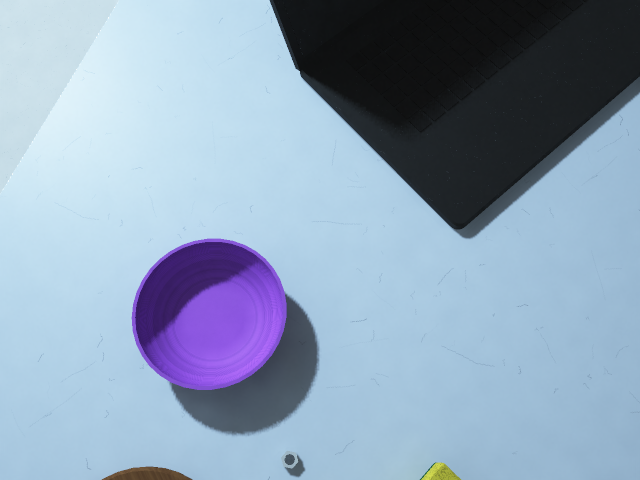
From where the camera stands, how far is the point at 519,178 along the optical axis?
58.8cm

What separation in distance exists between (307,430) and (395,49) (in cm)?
39.0

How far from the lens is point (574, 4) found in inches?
25.82

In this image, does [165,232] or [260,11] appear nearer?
[165,232]

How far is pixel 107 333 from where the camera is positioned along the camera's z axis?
0.545m

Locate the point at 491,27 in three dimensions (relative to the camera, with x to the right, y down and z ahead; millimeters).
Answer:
(182, -226, 645)

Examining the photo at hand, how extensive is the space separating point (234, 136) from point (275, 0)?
135 millimetres

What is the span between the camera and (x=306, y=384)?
53.0 cm

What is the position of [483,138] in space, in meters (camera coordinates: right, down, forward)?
(0.162, -0.100, 0.600)

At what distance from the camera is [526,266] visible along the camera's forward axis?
56.8cm

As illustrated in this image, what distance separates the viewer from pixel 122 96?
629mm

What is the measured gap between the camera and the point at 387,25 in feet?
2.121

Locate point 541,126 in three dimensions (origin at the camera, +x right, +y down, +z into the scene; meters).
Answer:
(0.221, -0.113, 0.605)

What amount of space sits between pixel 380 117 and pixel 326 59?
8.8 cm

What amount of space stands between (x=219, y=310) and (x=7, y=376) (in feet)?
0.629

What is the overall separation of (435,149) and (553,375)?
0.773ft

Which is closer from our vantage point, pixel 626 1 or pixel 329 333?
pixel 329 333

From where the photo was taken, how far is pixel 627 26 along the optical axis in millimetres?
647

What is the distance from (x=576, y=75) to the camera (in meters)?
0.626

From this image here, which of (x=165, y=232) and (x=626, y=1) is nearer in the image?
(x=165, y=232)

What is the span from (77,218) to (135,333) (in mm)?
145
